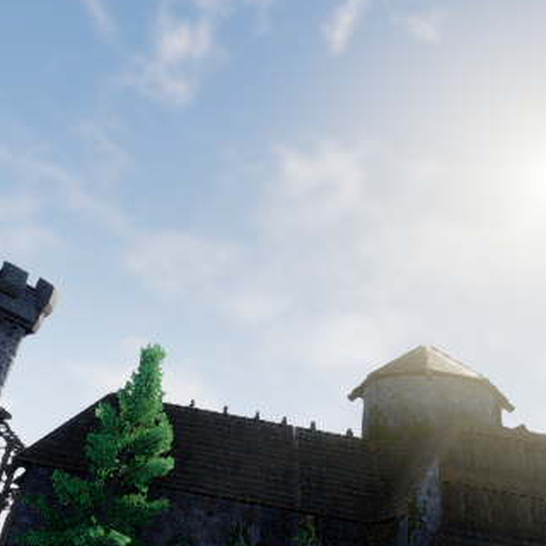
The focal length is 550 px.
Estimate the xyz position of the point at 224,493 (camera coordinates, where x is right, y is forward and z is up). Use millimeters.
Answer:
(-1668, 18378, -7334)

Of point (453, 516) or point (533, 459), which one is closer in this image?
point (453, 516)

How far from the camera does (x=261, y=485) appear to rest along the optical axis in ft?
62.5

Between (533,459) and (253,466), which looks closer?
(533,459)

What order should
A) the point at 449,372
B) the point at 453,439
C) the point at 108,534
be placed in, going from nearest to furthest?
1. the point at 108,534
2. the point at 453,439
3. the point at 449,372

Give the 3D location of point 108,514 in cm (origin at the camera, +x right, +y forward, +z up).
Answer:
(-497, 1640, -723)

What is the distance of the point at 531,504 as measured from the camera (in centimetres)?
1732

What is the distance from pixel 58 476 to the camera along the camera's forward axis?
48.7 feet

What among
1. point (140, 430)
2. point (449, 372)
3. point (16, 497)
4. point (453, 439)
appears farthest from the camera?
point (16, 497)

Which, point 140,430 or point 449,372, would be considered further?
point 449,372

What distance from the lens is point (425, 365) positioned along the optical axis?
892 inches

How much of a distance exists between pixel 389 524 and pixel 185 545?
6.67m

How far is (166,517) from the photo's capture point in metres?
18.2

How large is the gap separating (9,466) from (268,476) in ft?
28.3

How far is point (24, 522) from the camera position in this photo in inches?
687

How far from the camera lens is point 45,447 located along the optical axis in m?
18.4

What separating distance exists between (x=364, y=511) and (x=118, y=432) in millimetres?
8786

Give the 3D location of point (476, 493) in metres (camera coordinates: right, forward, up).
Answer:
(6.12, 17.22, -6.69)

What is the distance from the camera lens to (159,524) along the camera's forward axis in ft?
59.3

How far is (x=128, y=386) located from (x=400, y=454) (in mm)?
10482

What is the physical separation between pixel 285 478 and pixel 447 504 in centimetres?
543

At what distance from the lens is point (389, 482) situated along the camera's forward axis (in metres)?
20.1

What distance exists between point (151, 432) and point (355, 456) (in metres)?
8.64
